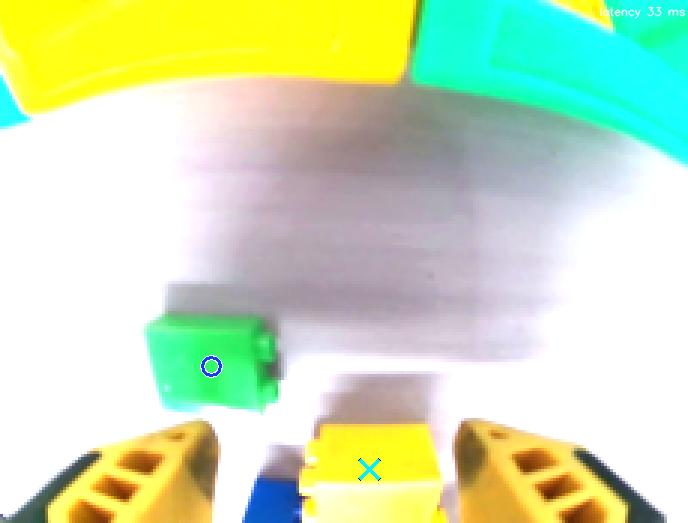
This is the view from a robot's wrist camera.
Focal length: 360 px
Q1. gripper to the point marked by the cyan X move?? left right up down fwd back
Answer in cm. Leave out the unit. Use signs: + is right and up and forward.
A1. [0.7, -1.5, -0.1]

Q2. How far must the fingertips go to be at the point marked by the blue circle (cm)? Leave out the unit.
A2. 4.7

